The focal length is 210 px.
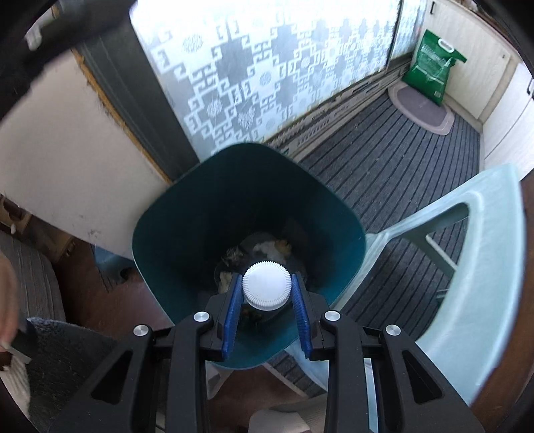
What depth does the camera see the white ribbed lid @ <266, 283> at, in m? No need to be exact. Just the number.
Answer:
0.12
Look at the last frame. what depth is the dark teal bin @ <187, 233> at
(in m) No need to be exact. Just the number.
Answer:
0.31
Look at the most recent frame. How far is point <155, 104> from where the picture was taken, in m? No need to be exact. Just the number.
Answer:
0.19
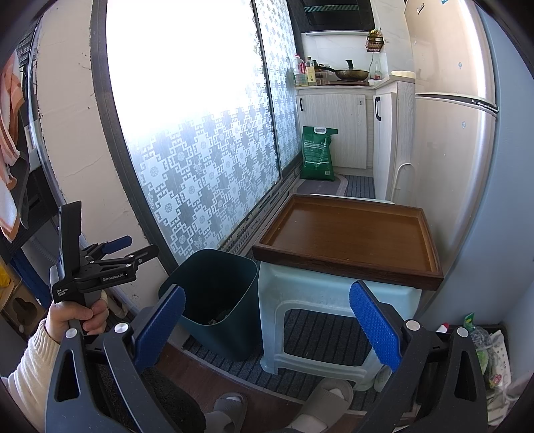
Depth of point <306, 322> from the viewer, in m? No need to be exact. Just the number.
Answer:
0.63
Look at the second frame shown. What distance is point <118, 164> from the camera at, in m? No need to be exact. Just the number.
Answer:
0.36
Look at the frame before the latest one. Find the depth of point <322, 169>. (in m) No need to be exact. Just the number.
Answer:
0.56
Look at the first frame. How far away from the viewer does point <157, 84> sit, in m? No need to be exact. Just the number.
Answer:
0.17
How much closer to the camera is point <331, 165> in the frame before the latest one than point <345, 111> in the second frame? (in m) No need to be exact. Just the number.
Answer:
0.68
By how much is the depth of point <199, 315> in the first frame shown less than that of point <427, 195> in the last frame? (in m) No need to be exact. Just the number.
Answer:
0.30
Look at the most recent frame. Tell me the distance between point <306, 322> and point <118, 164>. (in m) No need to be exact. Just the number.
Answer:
0.72
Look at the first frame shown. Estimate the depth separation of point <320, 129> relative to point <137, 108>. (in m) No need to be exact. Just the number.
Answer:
0.38
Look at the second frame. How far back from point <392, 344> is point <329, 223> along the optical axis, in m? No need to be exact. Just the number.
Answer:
0.28
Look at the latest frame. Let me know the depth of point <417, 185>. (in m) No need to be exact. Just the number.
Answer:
0.47
